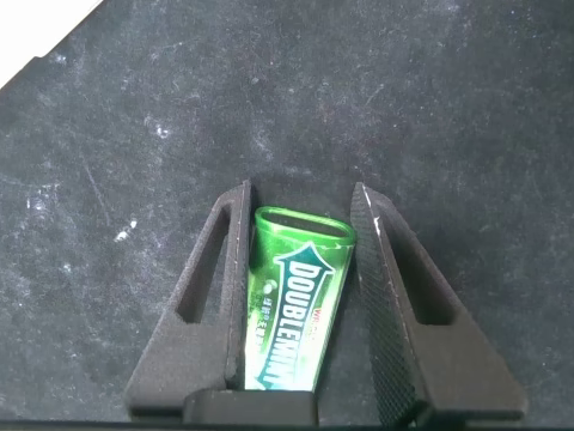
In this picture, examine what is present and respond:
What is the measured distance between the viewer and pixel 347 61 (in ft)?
0.34

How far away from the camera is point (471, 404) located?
2.49 inches

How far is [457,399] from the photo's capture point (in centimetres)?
6.4

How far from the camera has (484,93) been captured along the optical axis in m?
0.10

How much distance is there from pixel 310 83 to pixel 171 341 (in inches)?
2.88

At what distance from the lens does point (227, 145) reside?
4.32 inches

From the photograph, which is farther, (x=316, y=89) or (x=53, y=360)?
(x=53, y=360)

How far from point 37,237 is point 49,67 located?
0.170ft

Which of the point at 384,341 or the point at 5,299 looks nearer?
the point at 384,341

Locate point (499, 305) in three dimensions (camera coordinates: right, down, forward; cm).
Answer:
(6.5, 2.8, 12.2)

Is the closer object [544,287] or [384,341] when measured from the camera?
[384,341]

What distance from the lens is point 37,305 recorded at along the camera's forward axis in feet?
0.41

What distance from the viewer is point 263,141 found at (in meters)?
0.11

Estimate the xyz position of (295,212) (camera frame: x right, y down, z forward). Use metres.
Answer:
(0.002, -0.001, 0.114)

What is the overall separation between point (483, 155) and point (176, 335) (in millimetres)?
92

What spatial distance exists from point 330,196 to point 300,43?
0.138 ft

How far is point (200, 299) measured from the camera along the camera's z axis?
0.283 feet

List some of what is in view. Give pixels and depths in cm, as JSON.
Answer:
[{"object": "green Doublemint gum pack", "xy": [292, 298], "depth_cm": 11.1}]
